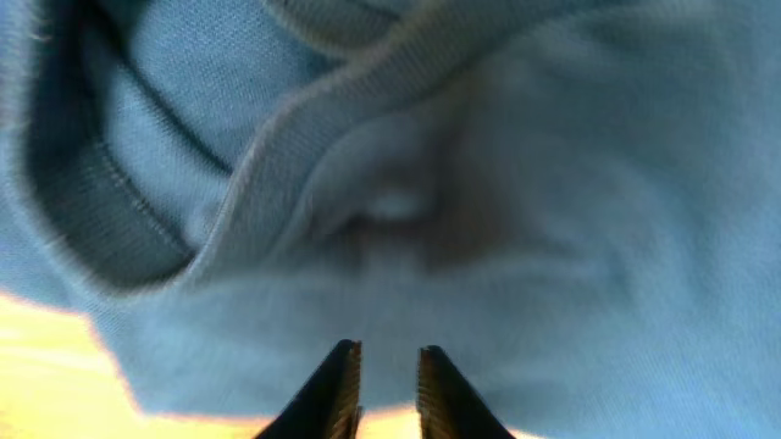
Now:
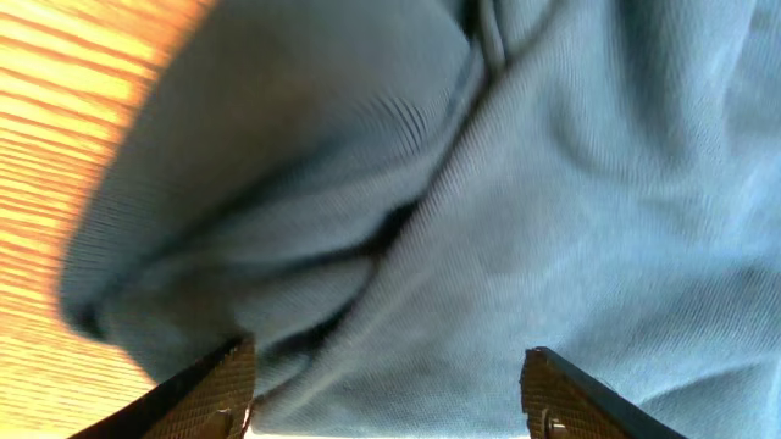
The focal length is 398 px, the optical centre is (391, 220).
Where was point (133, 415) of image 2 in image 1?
on the gripper
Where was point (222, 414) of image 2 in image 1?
on the gripper
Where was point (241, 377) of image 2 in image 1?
on the gripper
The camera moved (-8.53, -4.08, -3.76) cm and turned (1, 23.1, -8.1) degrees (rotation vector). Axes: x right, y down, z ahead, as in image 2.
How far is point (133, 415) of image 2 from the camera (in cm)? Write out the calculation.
Same point in image 1: it moves with the camera, so can't triangulate
Depth by eye ≈ 5.8 cm
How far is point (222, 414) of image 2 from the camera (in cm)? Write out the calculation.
Same point in image 1: it moves with the camera, so can't triangulate
Depth by eye ≈ 8.0 cm
